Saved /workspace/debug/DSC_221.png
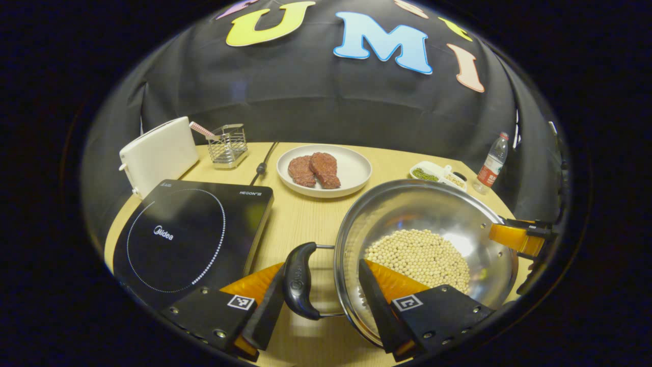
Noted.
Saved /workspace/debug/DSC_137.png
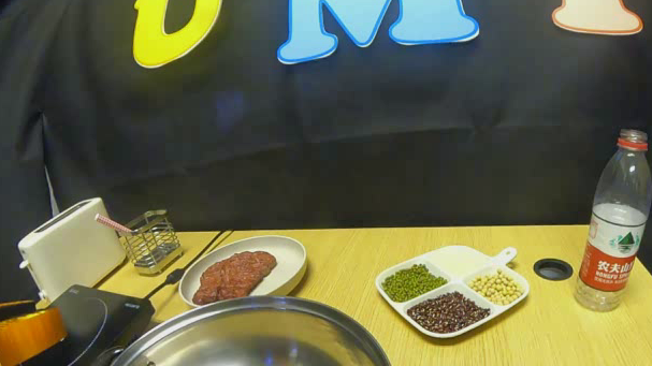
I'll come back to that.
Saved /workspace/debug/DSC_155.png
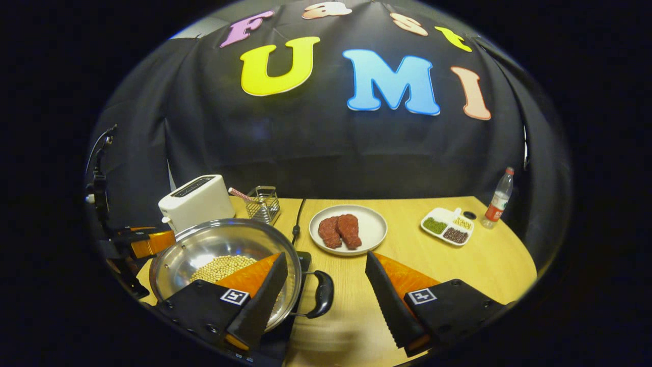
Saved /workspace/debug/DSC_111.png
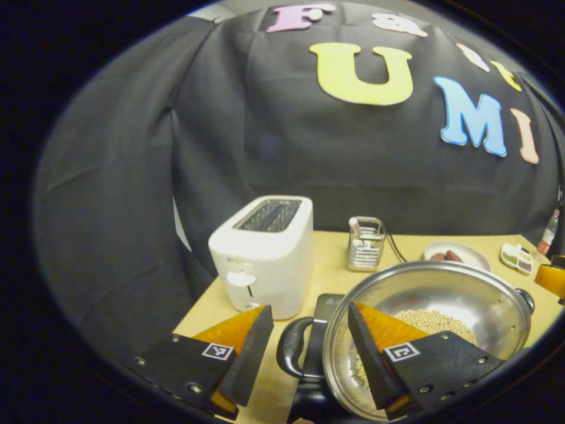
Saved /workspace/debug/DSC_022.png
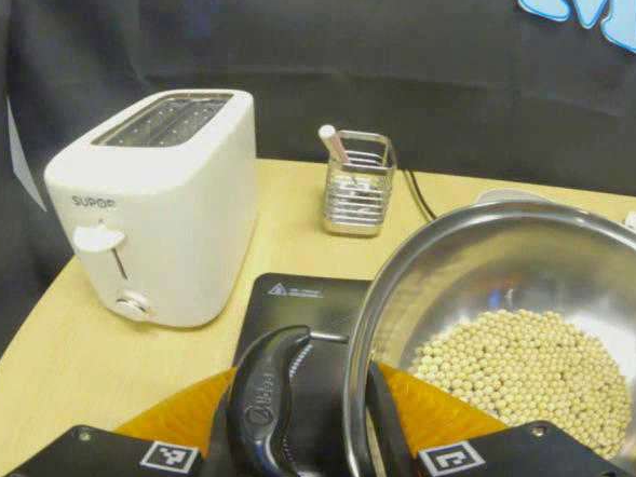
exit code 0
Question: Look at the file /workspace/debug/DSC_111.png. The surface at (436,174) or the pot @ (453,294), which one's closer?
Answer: The pot @ (453,294).

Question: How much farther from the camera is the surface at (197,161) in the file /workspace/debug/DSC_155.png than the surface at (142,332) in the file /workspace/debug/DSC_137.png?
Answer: 20.6 centimetres.

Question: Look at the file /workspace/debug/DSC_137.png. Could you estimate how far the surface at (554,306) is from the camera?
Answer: About 31.1 centimetres.

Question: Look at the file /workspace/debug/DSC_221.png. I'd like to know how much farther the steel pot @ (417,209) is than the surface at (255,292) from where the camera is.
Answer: About 15.3 centimetres.

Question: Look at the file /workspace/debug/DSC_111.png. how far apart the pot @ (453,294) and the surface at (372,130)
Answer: About 51.4 centimetres.

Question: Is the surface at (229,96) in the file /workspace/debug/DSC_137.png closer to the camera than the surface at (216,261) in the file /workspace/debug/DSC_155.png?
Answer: No.

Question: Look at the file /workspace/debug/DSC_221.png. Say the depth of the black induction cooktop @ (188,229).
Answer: About 14.8 centimetres.

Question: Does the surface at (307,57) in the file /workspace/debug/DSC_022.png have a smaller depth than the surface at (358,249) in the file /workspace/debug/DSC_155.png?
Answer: No.

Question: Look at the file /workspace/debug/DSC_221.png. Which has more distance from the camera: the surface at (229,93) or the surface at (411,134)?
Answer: The surface at (411,134).

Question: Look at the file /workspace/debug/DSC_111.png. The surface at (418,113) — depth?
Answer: About 39.0 centimetres.

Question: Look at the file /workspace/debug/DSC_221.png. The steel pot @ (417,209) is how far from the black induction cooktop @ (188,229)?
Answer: About 34.1 centimetres.

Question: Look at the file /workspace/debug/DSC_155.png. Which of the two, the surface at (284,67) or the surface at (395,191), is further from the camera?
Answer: The surface at (395,191).

